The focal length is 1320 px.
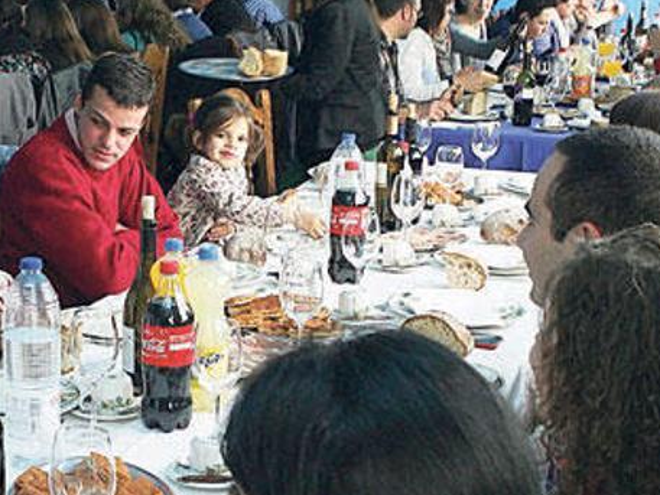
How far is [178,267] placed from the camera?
2.08 meters

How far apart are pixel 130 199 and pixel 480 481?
2591 mm

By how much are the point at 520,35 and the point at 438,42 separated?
0.46 metres

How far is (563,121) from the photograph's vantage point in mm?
5479

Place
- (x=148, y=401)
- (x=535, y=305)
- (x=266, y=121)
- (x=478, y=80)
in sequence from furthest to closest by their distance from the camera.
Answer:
(x=478, y=80) > (x=266, y=121) > (x=535, y=305) > (x=148, y=401)

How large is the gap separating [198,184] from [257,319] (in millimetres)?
1235

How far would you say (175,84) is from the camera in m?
6.46

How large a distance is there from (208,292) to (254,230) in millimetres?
924

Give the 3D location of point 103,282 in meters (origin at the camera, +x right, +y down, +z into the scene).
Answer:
(-0.54, 0.08, 3.13)

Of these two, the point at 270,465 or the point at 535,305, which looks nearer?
the point at 270,465

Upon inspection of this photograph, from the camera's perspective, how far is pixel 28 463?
1.91 metres

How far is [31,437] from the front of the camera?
1986 mm

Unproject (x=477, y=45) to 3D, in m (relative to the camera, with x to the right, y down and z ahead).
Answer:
(0.86, -1.19, 7.78)

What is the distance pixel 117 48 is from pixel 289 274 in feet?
13.0

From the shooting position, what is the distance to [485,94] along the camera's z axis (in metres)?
5.63

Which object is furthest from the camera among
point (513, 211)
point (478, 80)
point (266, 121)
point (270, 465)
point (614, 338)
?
point (478, 80)

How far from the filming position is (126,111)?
10.0ft

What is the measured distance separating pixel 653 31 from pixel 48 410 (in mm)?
6235

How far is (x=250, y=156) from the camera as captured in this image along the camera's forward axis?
4.18m

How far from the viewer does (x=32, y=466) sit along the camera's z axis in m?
1.86

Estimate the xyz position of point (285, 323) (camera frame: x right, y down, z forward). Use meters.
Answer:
(-0.09, 0.15, 2.60)

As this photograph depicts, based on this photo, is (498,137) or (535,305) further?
(498,137)

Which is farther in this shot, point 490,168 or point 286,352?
point 490,168
